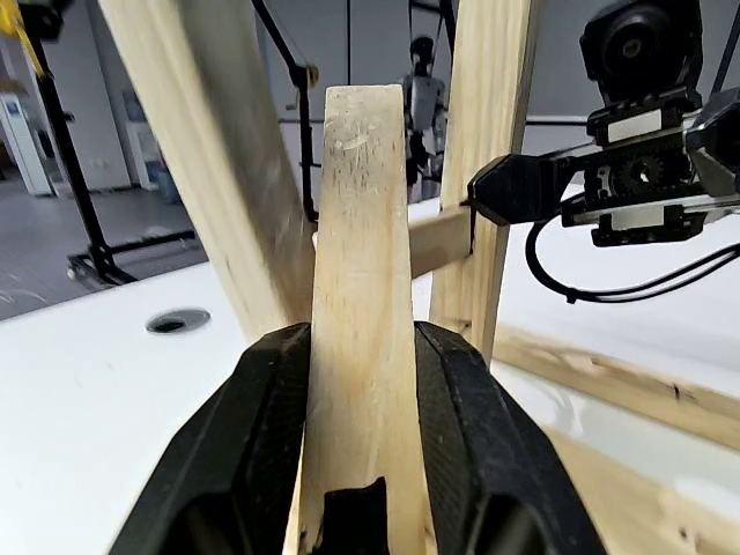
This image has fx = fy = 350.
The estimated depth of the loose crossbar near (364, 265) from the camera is 10 centimeters.
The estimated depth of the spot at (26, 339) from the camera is 32 centimeters.
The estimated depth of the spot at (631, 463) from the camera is 22 centimeters.
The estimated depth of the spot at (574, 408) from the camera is 26 centimeters.
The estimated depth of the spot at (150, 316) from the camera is 37 centimeters.
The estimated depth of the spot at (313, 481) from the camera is 8 centimeters.
